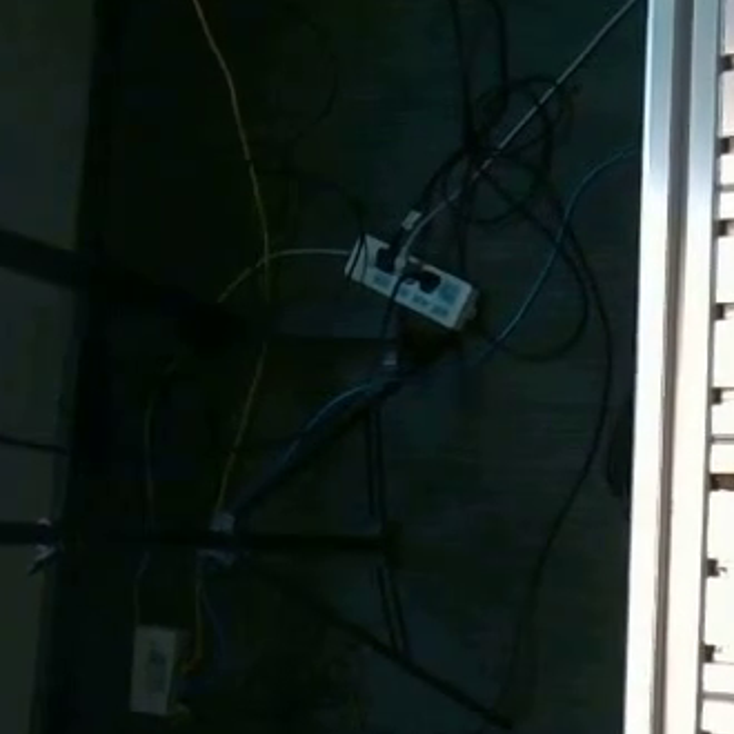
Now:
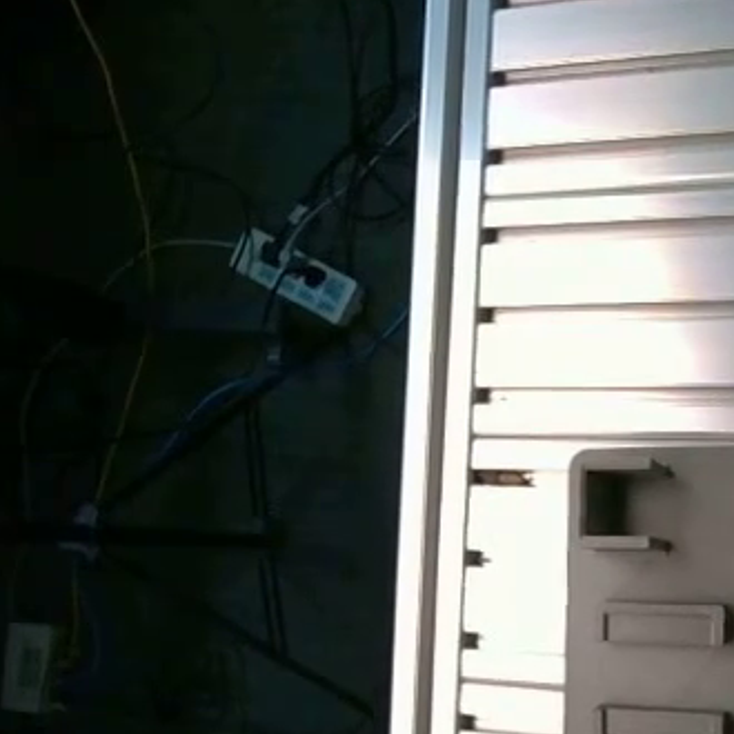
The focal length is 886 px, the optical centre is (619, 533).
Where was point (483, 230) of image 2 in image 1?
[716, 222]
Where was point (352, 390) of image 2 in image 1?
[467, 394]
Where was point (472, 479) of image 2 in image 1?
[710, 484]
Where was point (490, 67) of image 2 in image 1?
[721, 51]
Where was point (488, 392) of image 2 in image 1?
[722, 392]
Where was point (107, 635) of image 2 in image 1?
[229, 639]
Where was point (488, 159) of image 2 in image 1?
[719, 147]
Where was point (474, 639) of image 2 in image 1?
[711, 652]
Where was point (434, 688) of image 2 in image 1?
[670, 703]
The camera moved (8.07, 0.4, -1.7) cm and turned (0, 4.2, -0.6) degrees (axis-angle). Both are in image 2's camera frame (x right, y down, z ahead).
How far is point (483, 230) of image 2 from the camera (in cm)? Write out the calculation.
Same point in image 1: (716, 222)
Lens distortion: small
With the camera's turn undone = (716, 222) rotated by (0, -4.2, 0.6) degrees = (654, 224)
Disparity in x = 654 - 483 = 171 px
Pixels from centre = 654 - 619 = 35 px
Depth = (focal length * move right - pixels from centre * move ahead) / disparity = (886 * 8.07 - 35 * (-1.7)) / 171 = (7150.02 - (-59.5)) / 171 = 7209.52 / 171 = 42.2 cm
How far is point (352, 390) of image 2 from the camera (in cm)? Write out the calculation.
Same point in image 1: (467, 394)
Lens distortion: small
With the camera's turn undone = (467, 394) rotated by (0, -4.2, 0.6) degrees = (401, 390)
Disparity in x = 401 - 352 = 49 px
Pixels from centre = 401 - 619 = -218 px
Depth = (focal length * move right - pixels from centre * move ahead) / disparity = (886 * 8.07 - (-218) * (-1.7)) / 49 = (7150.02 - 370.6) / 49 = 6779.42 / 49 = 138.4 cm
